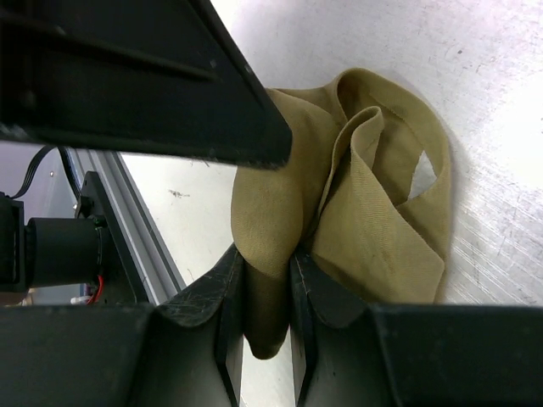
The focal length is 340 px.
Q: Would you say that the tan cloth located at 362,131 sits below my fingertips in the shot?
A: No.
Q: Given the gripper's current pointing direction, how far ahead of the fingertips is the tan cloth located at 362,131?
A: 11 mm.
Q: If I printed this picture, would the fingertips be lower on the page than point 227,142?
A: Yes.
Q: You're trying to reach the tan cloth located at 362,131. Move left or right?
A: Right.
